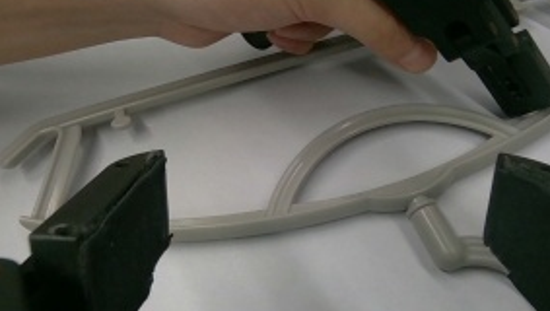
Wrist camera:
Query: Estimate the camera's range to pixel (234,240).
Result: 18cm.
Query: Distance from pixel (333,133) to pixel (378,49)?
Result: 5cm.
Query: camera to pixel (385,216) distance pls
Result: 18cm.
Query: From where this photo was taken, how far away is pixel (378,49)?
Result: 18cm.
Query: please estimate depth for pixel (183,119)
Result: 23cm.
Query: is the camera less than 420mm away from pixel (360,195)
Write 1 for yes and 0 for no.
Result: 1
